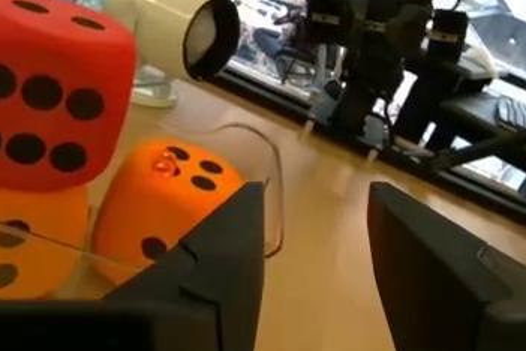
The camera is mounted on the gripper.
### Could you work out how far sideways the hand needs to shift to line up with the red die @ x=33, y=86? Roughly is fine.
12 cm left

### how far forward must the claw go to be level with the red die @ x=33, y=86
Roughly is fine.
11 cm

